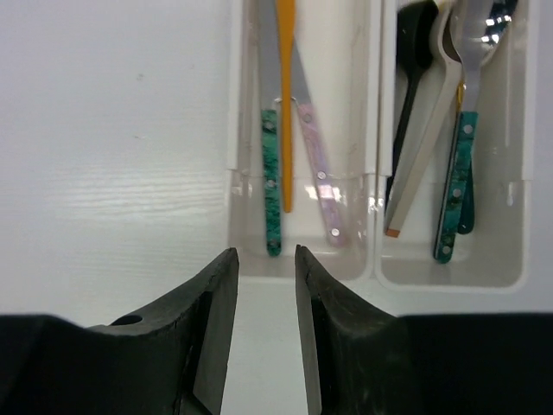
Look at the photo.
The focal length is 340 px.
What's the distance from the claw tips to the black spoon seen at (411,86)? I estimate 0.181 m.
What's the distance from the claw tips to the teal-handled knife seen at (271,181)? I estimate 0.127 m.
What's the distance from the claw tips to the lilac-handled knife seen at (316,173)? I estimate 0.135 m.
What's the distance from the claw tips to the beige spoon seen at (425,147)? I estimate 0.165 m.
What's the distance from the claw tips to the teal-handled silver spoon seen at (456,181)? I estimate 0.172 m.
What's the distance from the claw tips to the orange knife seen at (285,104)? I estimate 0.157 m.
